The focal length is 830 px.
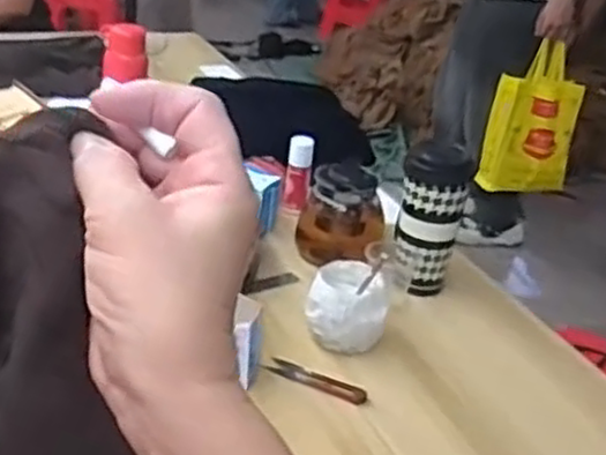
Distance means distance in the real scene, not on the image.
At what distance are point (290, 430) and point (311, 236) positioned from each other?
0.397m

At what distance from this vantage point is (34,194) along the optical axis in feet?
0.949

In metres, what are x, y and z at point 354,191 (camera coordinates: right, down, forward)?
(0.070, -0.049, 1.122)

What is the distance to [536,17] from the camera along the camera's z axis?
8.746ft

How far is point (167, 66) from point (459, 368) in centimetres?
131.5

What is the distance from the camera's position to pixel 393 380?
3.045 ft

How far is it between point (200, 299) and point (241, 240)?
0.030 m

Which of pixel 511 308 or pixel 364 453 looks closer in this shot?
pixel 364 453

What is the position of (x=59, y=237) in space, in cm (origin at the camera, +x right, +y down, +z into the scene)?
(-8.6, 0.3, 29.0)

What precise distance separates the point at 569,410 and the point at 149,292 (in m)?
0.756

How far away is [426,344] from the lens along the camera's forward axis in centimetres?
101.1

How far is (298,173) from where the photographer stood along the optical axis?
4.202 feet

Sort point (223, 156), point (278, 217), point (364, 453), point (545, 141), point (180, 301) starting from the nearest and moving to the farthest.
point (180, 301), point (223, 156), point (364, 453), point (278, 217), point (545, 141)

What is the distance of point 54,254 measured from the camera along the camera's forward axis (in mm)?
289

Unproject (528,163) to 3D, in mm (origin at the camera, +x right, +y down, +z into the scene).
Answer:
(729, -208, 2719)

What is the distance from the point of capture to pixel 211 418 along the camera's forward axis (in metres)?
0.260

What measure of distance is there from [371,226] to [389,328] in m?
0.203

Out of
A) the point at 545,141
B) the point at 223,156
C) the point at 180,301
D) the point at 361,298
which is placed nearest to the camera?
the point at 180,301

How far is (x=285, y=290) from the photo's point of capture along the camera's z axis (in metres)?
1.085

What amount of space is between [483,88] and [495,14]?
243 millimetres

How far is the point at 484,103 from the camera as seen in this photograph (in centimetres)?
283.9

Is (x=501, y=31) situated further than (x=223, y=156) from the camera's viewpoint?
Yes

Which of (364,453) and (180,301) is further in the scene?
(364,453)
